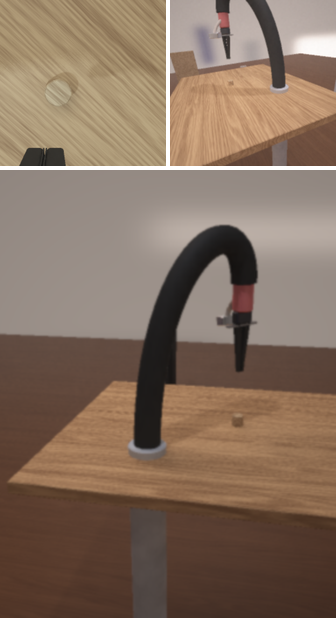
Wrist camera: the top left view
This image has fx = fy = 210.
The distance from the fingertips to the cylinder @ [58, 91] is 4.9 inches.
